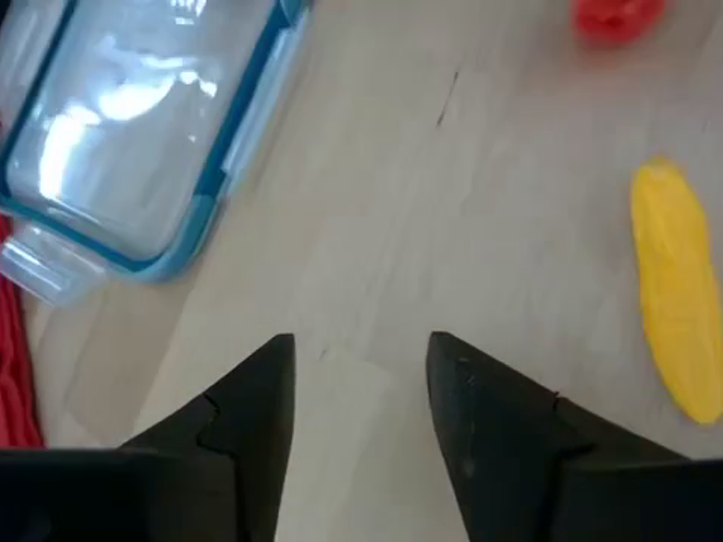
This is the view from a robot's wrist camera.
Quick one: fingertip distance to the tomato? 0.126m.
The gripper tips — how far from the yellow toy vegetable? 0.081m.
